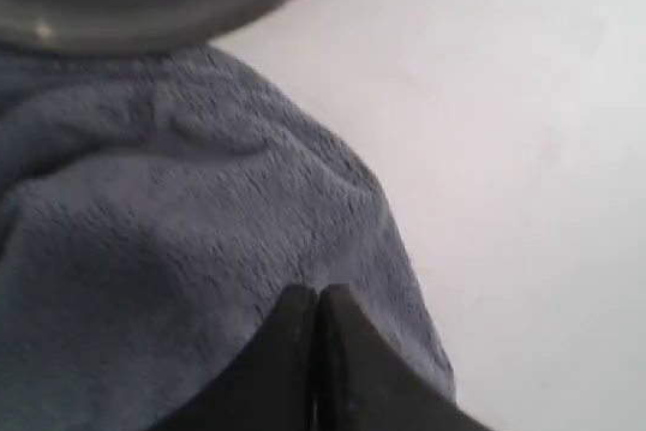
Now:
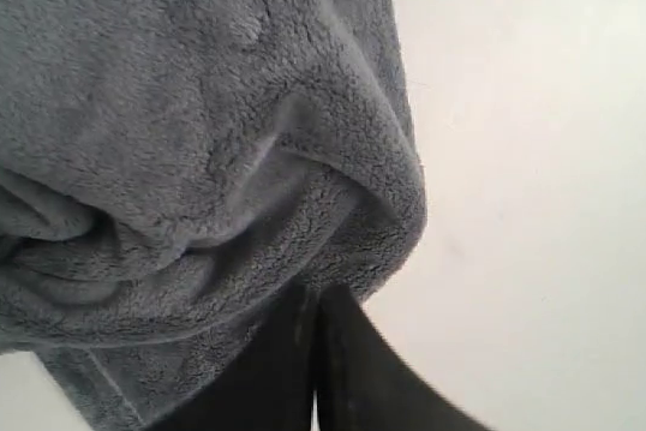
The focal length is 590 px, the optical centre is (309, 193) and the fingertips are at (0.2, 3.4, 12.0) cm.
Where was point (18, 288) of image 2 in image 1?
out of view
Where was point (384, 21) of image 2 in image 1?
[388, 248]
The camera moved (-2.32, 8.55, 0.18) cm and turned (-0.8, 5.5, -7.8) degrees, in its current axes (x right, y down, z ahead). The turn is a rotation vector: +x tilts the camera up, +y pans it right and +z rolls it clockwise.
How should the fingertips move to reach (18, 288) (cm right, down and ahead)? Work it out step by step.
Match in image 1: out of view, so can't triangulate
Depth ≈ 22.5 cm
Right of the camera = (x - centre x) · depth / focal length = (18 - 309) · 22.5 / 590 = -11.1 cm
Down from the camera = (y - centre y) · depth / focal length = (288 - 193) · 22.5 / 590 = 3.6 cm
From the fingertips = (right, down, depth) - fingertips = (-11.1, 3.6, 22.5) - (0.2, 3.4, 12.0) = (-11.3, 0.2, 10.5) cm
Between the fingers? no
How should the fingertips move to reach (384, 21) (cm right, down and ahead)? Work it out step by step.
Match in image 1: (388, 248)
Lens distortion: small
Without the rotation = (388, 248) rotated by (0.8, -5.5, 7.8) degrees = (323, 246)
Disparity in y = 246 - 21 = 225 px
Pixels from centre = 246 - 193 = 53 px
Depth = (focal length · move down - pixels from centre · move ahead) / disparity = (590 · 8.55 - 53 · 0.18) / 225 = (5044.5 - 9.54) / 225 = 5034.96 / 225 = 22.4 cm
Right of the camera = (x - centre x) · depth / focal length = (384 - 309) · 22.4 / 590 = 2.8 cm
Down from the camera = (y - centre y) · depth / focal length = (21 - 193) · 22.4 / 590 = -6.5 cm
From the fingertips = (right, down, depth) - fingertips = (2.8, -6.5, 22.4) - (0.2, 3.4, 12.0) = (2.6, -9.9, 10.4) cm
Between the fingers? no
